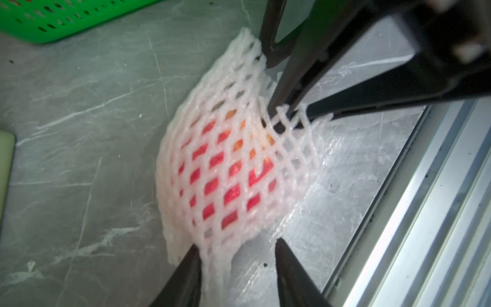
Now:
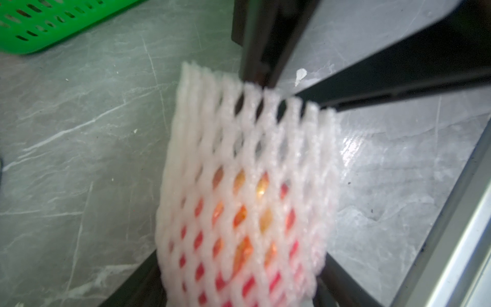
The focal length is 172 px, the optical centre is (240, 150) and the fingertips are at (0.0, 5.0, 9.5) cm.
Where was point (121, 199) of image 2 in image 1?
[126, 172]
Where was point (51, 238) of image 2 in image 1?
[61, 205]
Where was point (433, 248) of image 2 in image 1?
[377, 218]
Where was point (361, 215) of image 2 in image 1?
[323, 189]
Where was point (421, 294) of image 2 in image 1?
[365, 251]
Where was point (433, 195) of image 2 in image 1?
[376, 174]
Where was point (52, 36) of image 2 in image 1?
[67, 29]
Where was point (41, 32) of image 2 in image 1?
[59, 26]
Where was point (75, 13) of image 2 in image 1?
[92, 11]
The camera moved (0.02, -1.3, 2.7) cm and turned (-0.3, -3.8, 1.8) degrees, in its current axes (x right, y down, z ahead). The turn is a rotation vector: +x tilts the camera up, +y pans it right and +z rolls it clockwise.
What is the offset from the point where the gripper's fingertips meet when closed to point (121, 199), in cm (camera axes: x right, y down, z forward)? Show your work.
In image 1: (126, 172)
Lens distortion: small, but non-square pixels can throw off triangulation
Depth ≈ 12.2 cm
Right of the camera ≈ -8.4 cm
Down from the camera ≈ 3.2 cm
From the fingertips = (right, down, depth) - fingertips = (-8.4, 3.2, 12.2) - (0.0, 5.0, 9.5) = (-8.4, -1.8, 2.7) cm
Between the fingers? no
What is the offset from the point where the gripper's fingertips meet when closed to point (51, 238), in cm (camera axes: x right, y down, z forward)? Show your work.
In image 1: (61, 205)
Lens distortion: small
Corrected for the turn = (61, 205) rotated by (0.3, 3.8, -1.8) degrees = (85, 206)
Parallax in x = 85 - 51 = 34 px
Pixels from centre = 85 - 240 = -155 px
Depth = (focal length × move right - pixels from centre × move ahead) / parallax = (172 × 0.02 - (-155) × 2.7) / 34 = (3.44 - (-418.5)) / 34 = 421.94 / 34 = 12.4 cm
Right of the camera ≈ -13.7 cm
Down from the camera ≈ 5.9 cm
From the fingertips = (right, down, depth) - fingertips = (-13.7, 5.9, 12.4) - (0.0, 5.0, 9.5) = (-13.7, 0.9, 2.9) cm
Between the fingers? no
